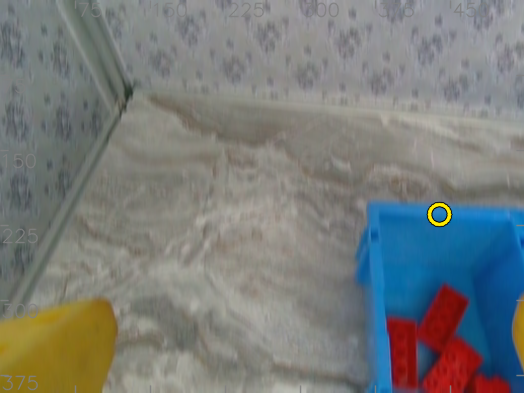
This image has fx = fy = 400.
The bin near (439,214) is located 13 inches from the end effector's fingertips.
